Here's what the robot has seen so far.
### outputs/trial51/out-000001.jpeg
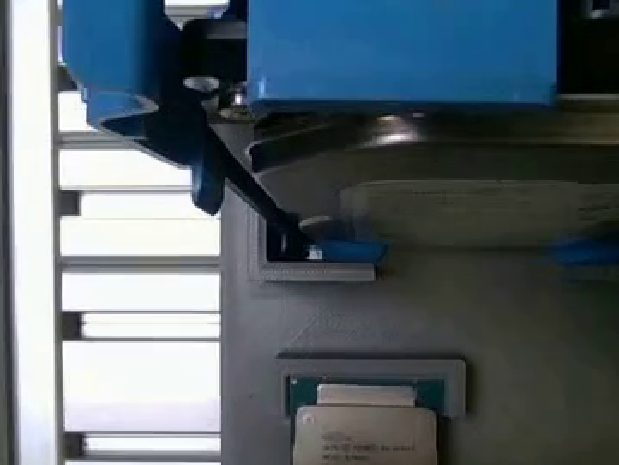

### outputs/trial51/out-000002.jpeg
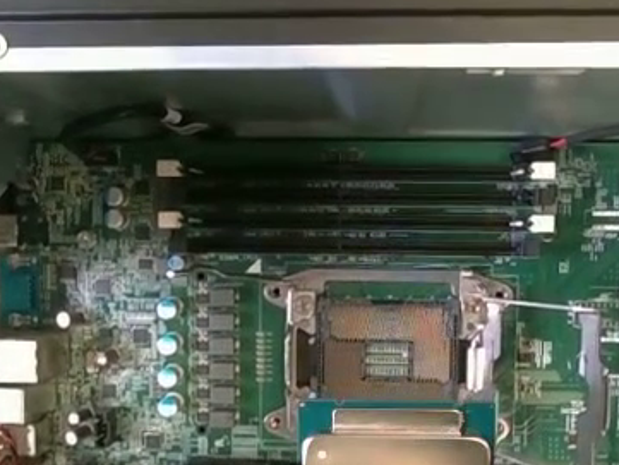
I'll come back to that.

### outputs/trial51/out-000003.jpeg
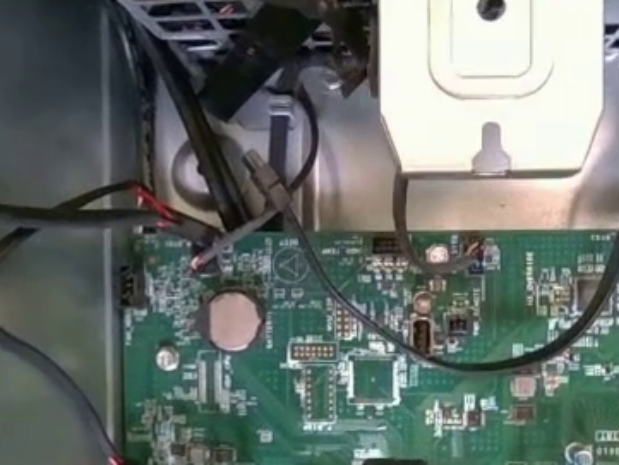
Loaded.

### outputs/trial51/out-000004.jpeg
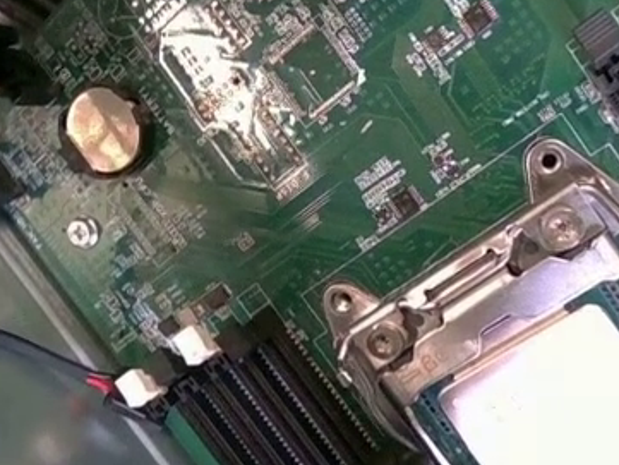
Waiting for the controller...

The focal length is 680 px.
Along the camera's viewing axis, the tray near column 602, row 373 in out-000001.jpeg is 198 millimetres out.
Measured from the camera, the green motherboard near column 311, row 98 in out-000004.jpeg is 156 millimetres away.
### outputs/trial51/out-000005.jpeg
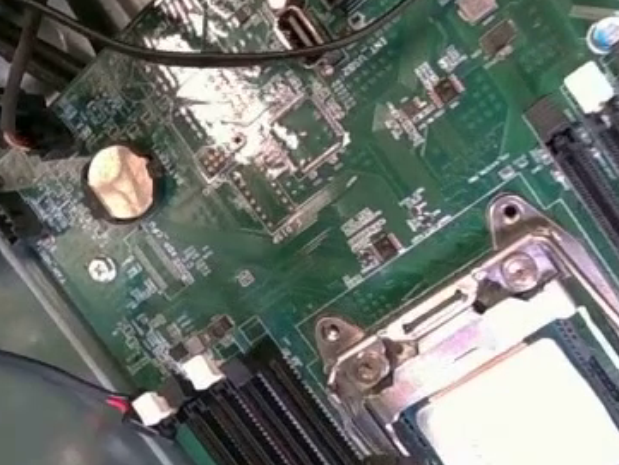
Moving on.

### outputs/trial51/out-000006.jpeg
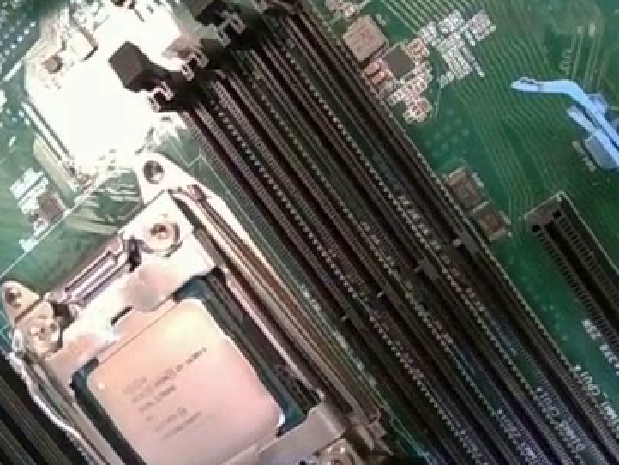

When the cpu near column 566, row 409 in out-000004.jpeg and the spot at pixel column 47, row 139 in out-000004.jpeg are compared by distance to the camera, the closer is the cpu near column 566, row 409 in out-000004.jpeg.
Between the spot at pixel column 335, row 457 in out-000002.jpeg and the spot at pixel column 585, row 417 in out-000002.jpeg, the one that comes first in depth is the spot at pixel column 335, row 457 in out-000002.jpeg.
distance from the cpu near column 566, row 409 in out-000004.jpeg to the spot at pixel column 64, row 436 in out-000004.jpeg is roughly 117 millimetres
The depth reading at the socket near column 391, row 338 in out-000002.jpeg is 278 millimetres.
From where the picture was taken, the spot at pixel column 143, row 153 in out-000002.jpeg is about 299 millimetres away.
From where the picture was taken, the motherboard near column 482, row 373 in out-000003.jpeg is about 225 millimetres away.
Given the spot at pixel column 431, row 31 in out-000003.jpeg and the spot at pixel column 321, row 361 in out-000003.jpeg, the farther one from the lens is the spot at pixel column 321, row 361 in out-000003.jpeg.
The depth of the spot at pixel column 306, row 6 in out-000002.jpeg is 136 millimetres.
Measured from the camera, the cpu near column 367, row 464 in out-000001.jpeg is 186 millimetres away.
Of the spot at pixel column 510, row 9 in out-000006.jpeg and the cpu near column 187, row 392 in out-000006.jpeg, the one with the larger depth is the cpu near column 187, row 392 in out-000006.jpeg.
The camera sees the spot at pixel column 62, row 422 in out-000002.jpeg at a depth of 297 millimetres.
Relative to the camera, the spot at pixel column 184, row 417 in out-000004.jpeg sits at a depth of 177 millimetres.
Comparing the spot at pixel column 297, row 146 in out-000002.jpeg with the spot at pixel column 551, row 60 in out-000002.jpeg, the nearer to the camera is the spot at pixel column 551, row 60 in out-000002.jpeg.
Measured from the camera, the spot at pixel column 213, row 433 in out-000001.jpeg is 212 millimetres away.
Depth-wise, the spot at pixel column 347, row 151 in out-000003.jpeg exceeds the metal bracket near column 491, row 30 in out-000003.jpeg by 101 millimetres.
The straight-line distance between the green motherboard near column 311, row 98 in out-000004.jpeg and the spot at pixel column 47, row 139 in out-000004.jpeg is 72 millimetres.
